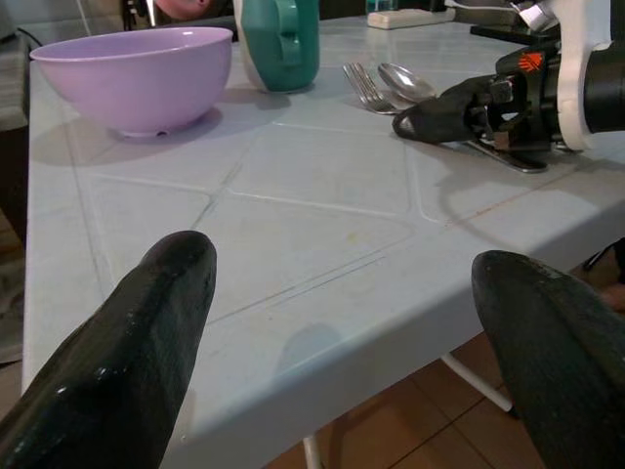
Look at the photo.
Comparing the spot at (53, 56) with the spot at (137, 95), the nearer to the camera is the spot at (137, 95).
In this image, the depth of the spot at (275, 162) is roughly 28 centimeters.
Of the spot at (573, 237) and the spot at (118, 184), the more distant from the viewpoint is the spot at (118, 184).
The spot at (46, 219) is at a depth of 23 centimeters.
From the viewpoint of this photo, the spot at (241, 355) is 15 centimeters away.
